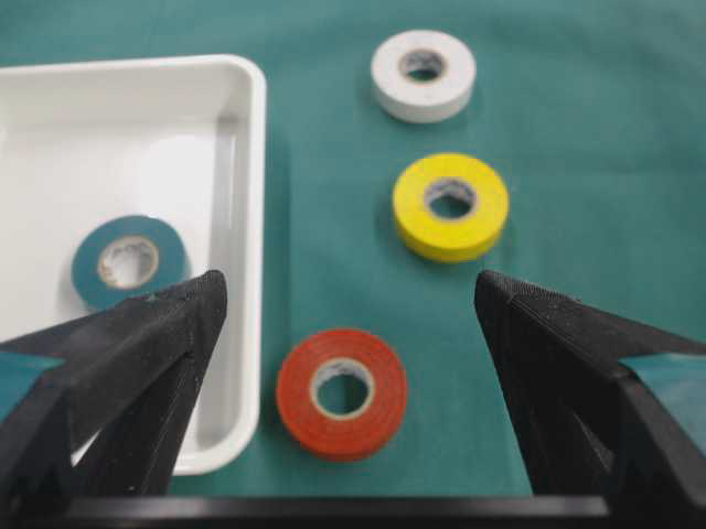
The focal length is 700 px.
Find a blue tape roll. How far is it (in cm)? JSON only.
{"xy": [148, 236], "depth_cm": 45.0}
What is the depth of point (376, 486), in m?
0.387
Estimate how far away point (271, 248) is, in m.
0.466
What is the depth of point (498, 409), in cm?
40.7
